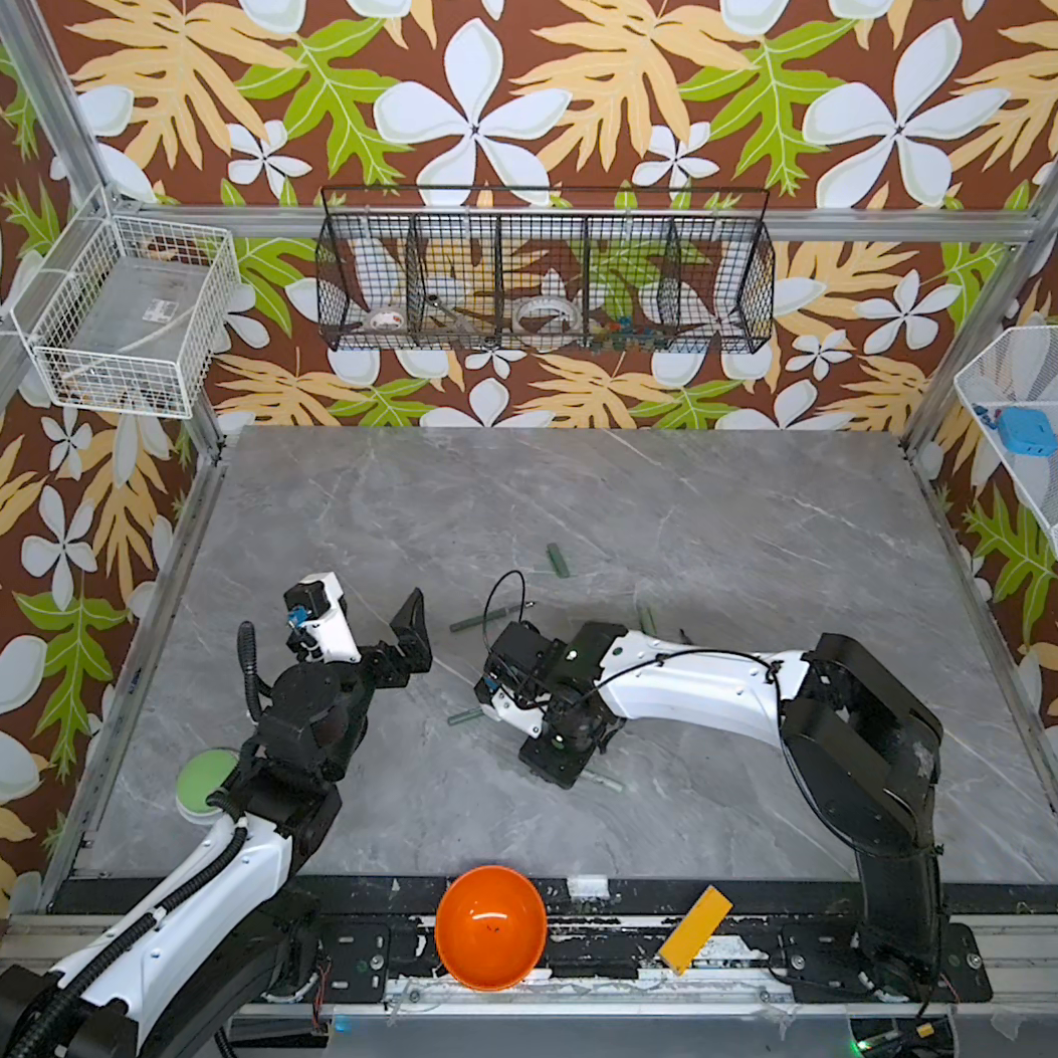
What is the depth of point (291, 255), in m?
1.003
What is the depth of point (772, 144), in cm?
88.5
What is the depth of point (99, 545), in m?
0.958
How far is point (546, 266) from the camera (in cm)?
99.3
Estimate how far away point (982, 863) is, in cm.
81.8
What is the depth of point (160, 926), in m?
0.486
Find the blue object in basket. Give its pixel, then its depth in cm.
(1025, 428), 87.2 cm
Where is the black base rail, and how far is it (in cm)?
(374, 940), 76.5 cm
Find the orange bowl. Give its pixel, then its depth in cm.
(490, 923), 77.2 cm
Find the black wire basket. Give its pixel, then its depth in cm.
(415, 270), 98.5 cm
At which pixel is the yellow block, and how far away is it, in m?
(706, 918), 0.774 m
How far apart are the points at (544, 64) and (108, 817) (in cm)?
99.4
